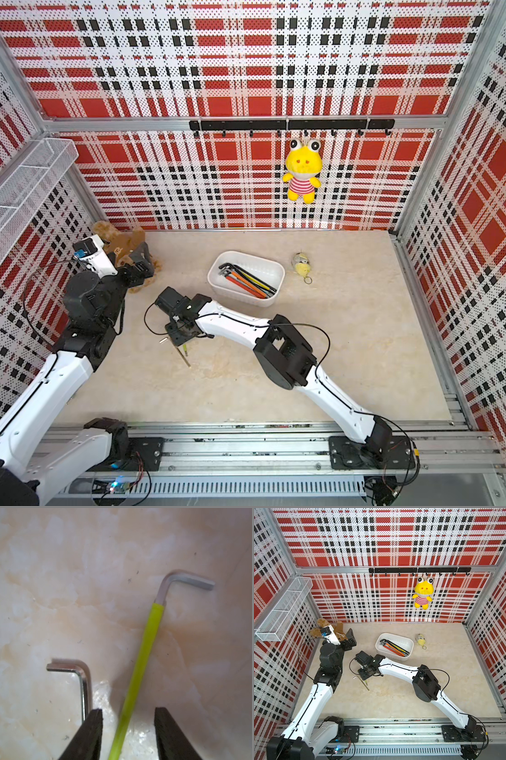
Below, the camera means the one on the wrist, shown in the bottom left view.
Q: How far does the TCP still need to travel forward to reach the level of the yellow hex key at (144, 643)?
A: 0.026 m
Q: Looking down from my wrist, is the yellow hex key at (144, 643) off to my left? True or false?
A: False
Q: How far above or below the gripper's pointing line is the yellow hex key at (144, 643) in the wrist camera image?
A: 0.038 m up
